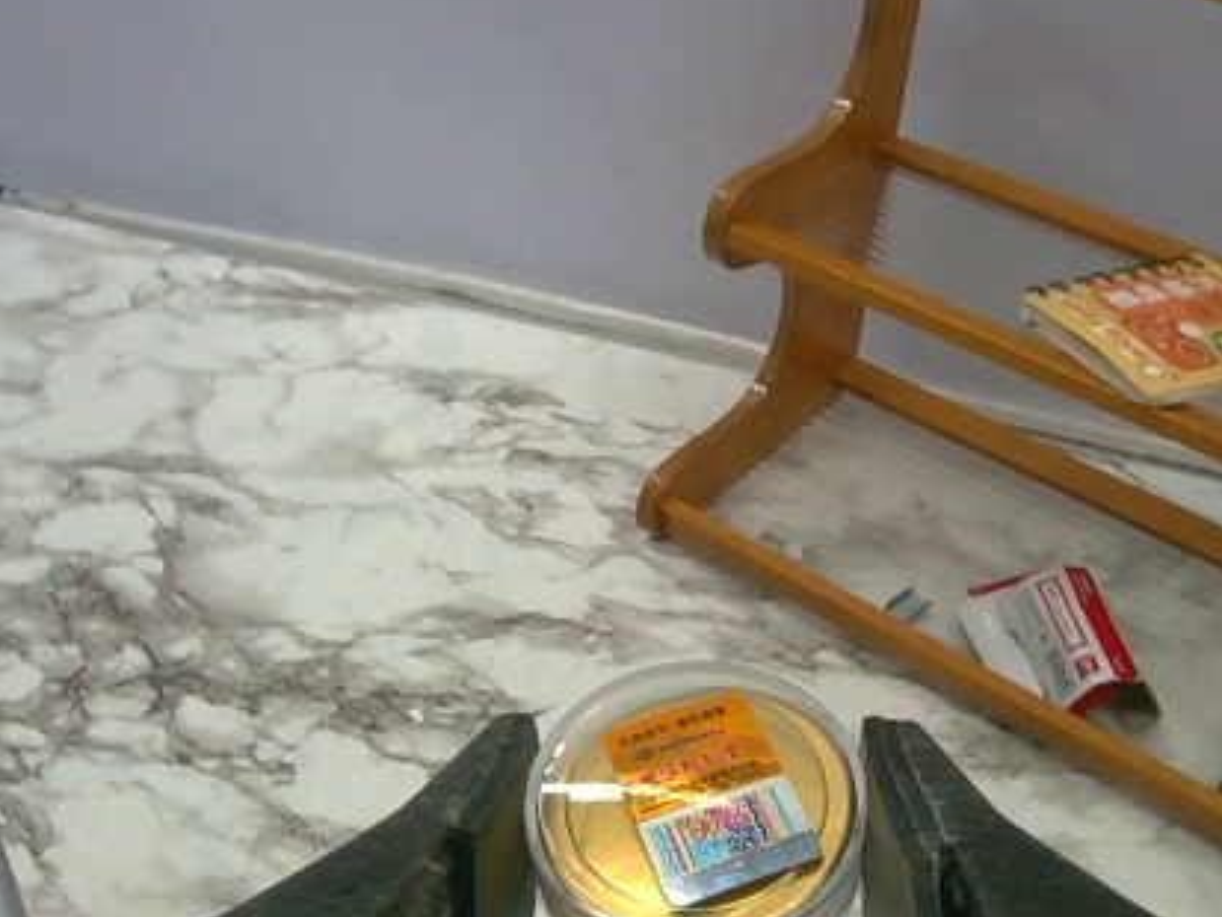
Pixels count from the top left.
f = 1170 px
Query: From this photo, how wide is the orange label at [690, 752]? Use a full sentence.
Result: The width of the orange label at [690, 752] is 1.8 cm.
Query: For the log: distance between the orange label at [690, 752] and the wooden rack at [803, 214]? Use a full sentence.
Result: In the real scene, the orange label at [690, 752] and the wooden rack at [803, 214] are separated by 43.9 cm, point to point.
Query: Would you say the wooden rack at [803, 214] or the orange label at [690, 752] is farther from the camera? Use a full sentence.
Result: Looking at the wooden rack at [803, 214] and the orange label at [690, 752], the one further back is the wooden rack.
